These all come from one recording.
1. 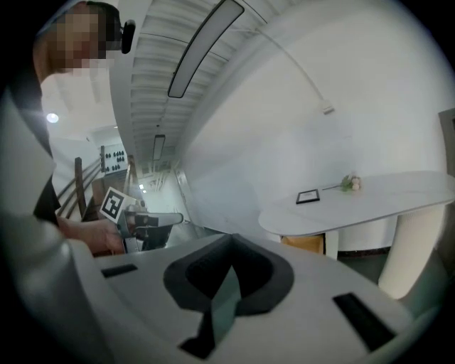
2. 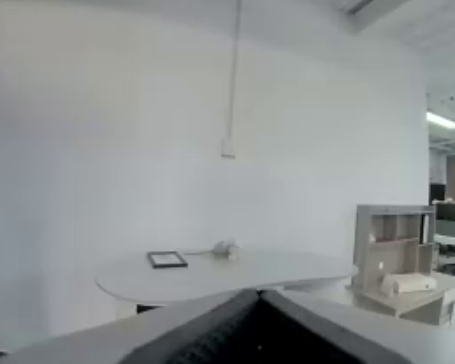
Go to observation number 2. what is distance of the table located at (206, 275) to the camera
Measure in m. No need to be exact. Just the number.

1.1

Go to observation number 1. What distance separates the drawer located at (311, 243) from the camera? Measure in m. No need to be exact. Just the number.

0.5

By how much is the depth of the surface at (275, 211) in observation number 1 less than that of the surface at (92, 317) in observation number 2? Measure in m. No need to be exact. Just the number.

0.6

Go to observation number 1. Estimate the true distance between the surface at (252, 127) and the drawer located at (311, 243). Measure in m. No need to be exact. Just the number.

1.1

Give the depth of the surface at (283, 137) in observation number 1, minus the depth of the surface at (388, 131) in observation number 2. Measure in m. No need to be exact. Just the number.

-1.1

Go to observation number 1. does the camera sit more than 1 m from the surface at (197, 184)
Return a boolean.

true

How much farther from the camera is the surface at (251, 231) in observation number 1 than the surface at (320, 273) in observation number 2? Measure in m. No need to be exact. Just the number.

0.3

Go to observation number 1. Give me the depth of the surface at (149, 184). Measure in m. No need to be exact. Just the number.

3.5

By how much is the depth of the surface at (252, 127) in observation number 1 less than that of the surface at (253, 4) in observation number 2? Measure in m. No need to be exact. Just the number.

0.5

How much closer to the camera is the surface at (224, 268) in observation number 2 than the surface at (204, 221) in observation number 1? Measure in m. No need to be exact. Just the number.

1.4

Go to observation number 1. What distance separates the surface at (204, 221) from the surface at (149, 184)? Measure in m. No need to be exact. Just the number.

2.7

